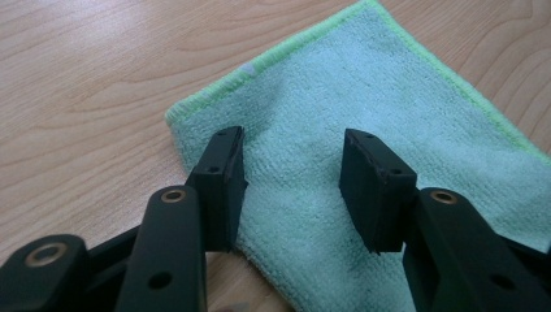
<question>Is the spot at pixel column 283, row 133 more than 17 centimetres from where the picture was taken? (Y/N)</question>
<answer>N.</answer>
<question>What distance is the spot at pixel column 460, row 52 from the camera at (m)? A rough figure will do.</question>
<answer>0.16 metres.</answer>
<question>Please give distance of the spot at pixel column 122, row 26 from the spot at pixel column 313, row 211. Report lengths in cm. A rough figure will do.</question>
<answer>12 centimetres.</answer>
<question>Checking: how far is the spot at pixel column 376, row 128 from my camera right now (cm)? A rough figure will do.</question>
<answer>12 centimetres.</answer>
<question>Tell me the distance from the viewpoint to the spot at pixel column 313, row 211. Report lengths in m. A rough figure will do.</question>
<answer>0.10 metres.</answer>
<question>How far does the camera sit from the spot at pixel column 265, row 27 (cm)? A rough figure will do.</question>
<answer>15 centimetres.</answer>
